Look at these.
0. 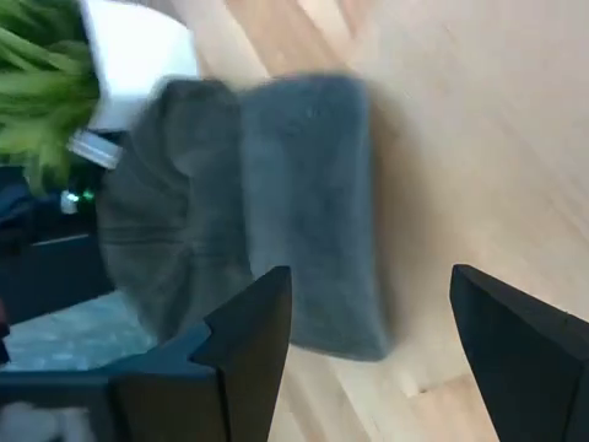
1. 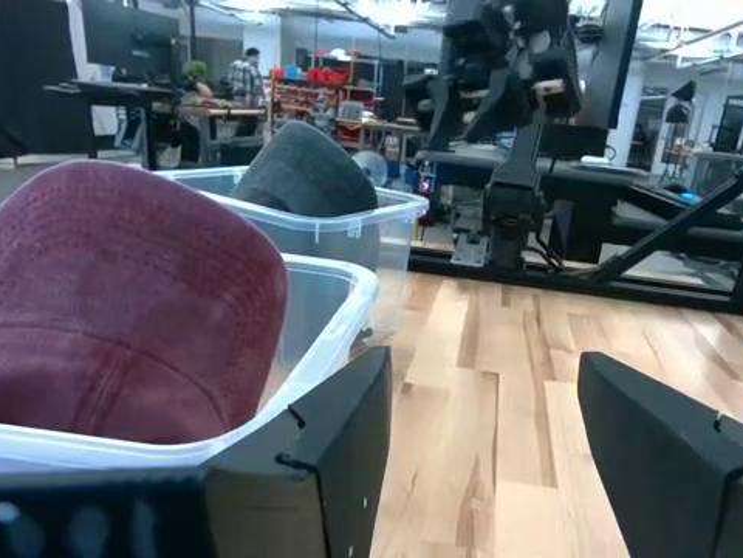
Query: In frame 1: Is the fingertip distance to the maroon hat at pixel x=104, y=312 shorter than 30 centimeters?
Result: Yep.
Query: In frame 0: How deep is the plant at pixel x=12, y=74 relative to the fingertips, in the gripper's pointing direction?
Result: 13.5 centimeters.
